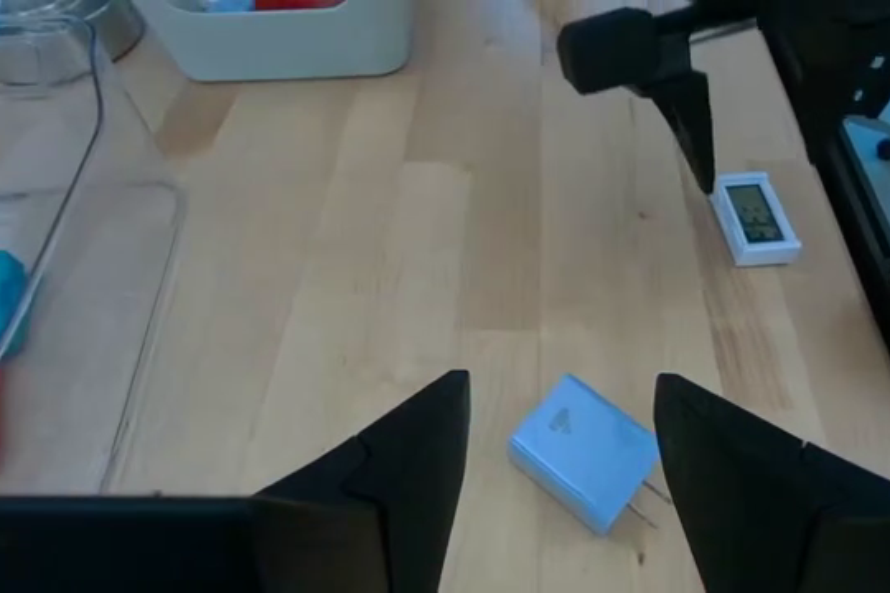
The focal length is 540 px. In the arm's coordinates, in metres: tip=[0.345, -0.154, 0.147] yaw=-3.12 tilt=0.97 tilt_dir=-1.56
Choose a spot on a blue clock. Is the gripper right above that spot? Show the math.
Blue clock: at (2, 272)
Where the gripper would land: (526, 549)
Offset right in the picture ≈ -0.294 m
Offset up in the picture ≈ 0.138 m
Picture right, in the arm's axes = (cos(yaw), sin(yaw)) = (cos(-3.12), sin(-3.12)) = (-1.000, -0.022)
Picture up, in the arm's axes = (-sin(yaw), cos(yaw)) = (0.022, -1.000)
Move = offset right · picture right + offset up · picture up = -0.294 · (-1.000, -0.022) + 0.138 · (0.022, -1.000) = (0.297, -0.132) m
Goal = tip + move = (0.345, -0.154) + (0.297, -0.132) = (0.642, -0.286) m
Length of the move = √(0.297² + (-0.132)²) = 0.325 m
Lined up (within 0.02 m)? 0.325 ≥ 0.02, so no
